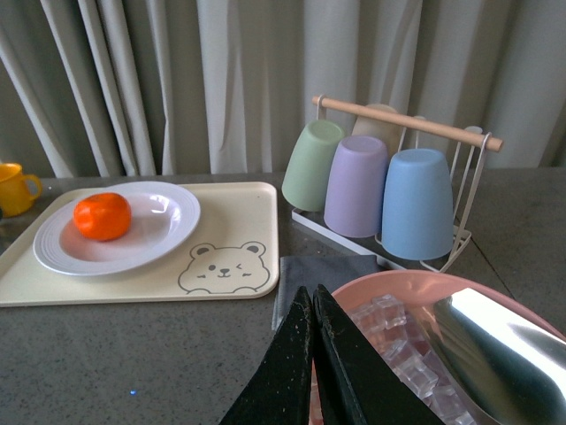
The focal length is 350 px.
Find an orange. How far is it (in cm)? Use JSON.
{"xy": [103, 214], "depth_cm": 47.5}
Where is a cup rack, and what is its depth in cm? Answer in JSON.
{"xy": [470, 136], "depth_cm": 36.9}
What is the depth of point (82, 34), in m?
0.553
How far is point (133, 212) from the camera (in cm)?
55.3
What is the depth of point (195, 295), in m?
0.405
